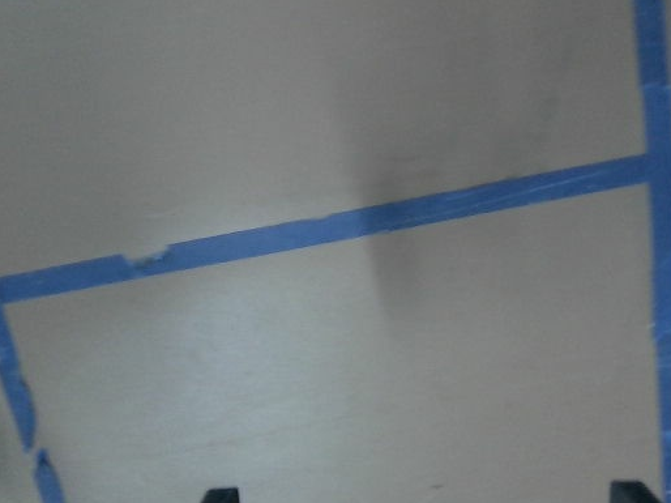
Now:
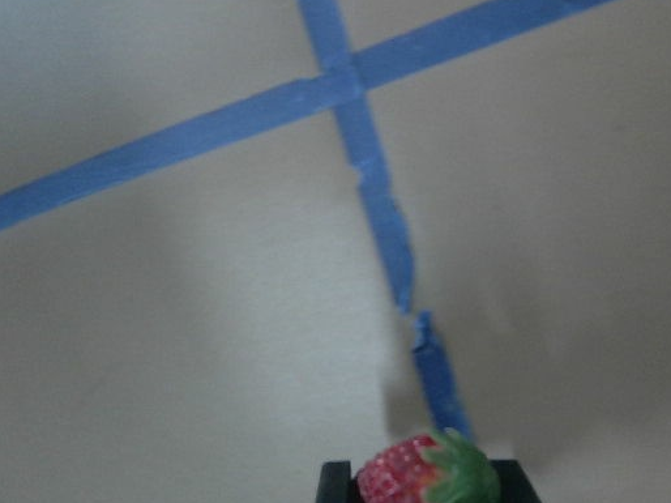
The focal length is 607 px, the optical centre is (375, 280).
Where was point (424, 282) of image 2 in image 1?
[44, 432]
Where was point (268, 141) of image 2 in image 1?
out of view
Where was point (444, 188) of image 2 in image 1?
[57, 373]
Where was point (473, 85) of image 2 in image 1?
[76, 311]
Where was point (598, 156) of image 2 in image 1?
[156, 364]
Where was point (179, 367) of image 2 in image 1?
out of view
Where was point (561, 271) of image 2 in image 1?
[134, 431]
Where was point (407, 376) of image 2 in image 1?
[32, 493]
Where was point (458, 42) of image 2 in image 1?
[66, 283]
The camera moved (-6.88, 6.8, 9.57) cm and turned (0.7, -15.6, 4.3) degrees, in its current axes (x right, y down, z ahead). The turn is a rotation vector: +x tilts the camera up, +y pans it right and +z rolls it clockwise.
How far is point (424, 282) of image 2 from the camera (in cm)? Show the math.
In image 1: (44, 432)
Lens distortion: small
Without the rotation = (44, 432) rotated by (-0.7, 15.6, -4.3) degrees = (245, 441)
Disparity in x = 245 - 424 = -179 px
Pixels from centre = 245 - 375 = -130 px
Depth = (focal length × move right - pixels from centre × move ahead) / disparity = (607 × (-6.88) - (-130) × 9.57) / (-179) = (-4176.16 - (-1244.1)) / (-179) = -2932.06 / (-179) = 16.4 cm
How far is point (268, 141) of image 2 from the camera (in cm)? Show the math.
In image 1: out of view, so can't triangulate
Depth ≈ 16.4 cm
